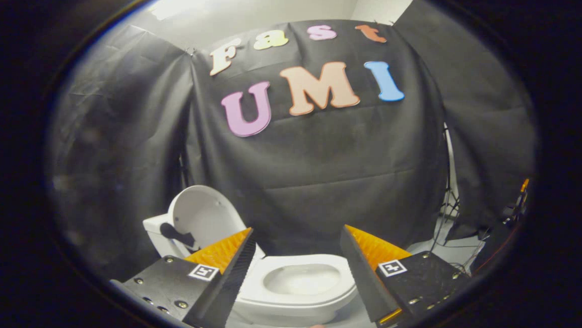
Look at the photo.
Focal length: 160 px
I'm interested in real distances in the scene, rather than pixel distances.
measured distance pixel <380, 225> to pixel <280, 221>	12.6 inches
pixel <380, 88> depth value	17.1 inches
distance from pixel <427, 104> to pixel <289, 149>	20.9 inches
